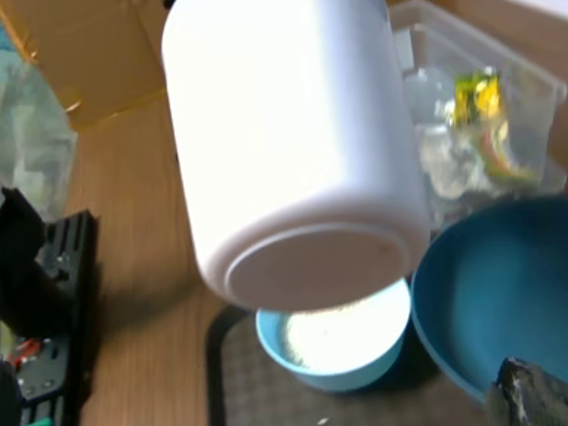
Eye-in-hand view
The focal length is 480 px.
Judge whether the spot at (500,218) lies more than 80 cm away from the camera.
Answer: no
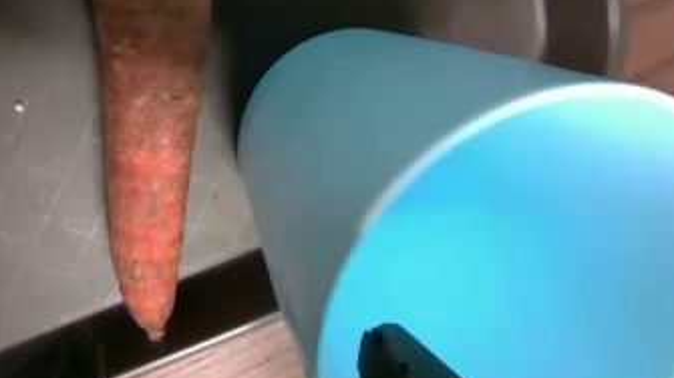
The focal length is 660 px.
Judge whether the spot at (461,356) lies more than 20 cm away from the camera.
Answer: no
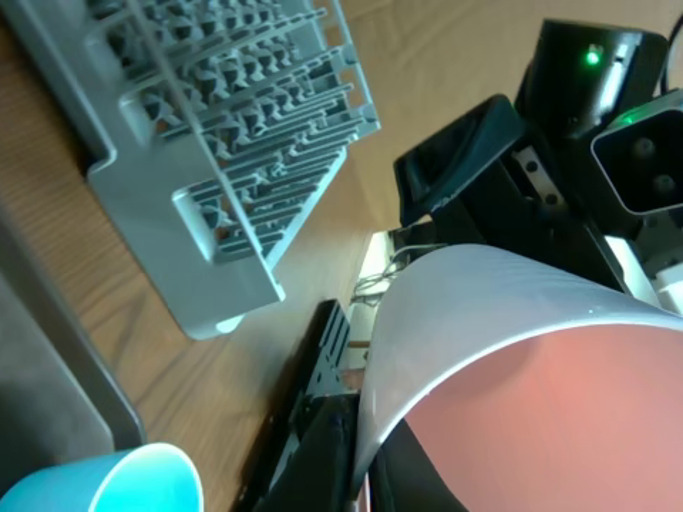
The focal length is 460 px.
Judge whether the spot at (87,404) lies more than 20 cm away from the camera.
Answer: yes
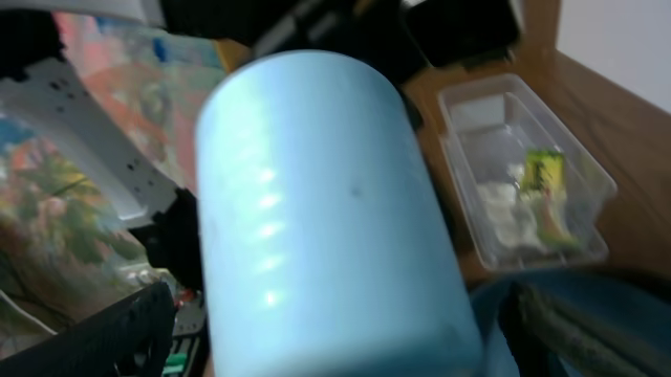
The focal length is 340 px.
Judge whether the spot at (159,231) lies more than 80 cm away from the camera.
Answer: no
